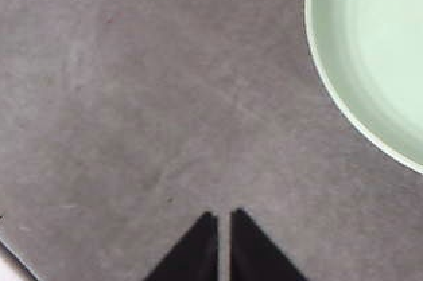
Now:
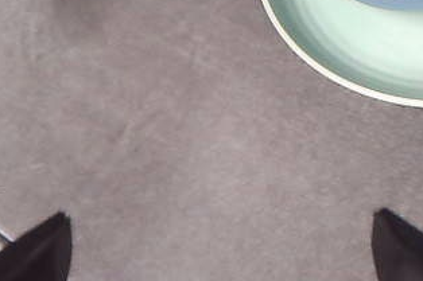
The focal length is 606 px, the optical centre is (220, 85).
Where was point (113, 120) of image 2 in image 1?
[149, 165]
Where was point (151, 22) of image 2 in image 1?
[194, 60]
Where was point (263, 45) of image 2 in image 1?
[311, 96]
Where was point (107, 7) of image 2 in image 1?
[149, 40]
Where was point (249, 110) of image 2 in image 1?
[292, 169]
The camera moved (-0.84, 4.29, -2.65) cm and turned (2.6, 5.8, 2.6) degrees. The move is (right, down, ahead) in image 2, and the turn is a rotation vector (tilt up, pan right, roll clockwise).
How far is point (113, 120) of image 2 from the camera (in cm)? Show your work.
In image 1: (149, 165)
Lens distortion: small
Corrected for the turn = (149, 165) rotated by (-2.6, -5.8, -2.6) degrees = (90, 199)
Disparity in y = 199 - 120 = 79 px
Pixels from centre = 199 - 85 = 114 px
Depth = (focal length × move down - pixels from centre × move ahead) / disparity = (606 × 4.29 - 114 × (-2.65)) / 79 = (2599.74 - (-302.1)) / 79 = 2901.84 / 79 = 36.7 cm
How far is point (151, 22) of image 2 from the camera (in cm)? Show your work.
In image 1: (194, 60)
Lens distortion: small
Corrected for the turn = (194, 60) rotated by (-2.6, -5.8, -2.6) degrees = (132, 90)
Disparity in y = 90 - 22 = 68 px
Pixels from centre = 90 - 85 = 5 px
Depth = (focal length × move down - pixels from centre × move ahead) / disparity = (606 × 4.29 - 5 × (-2.65)) / 68 = (2599.74 - (-13.25)) / 68 = 2612.99 / 68 = 38.4 cm
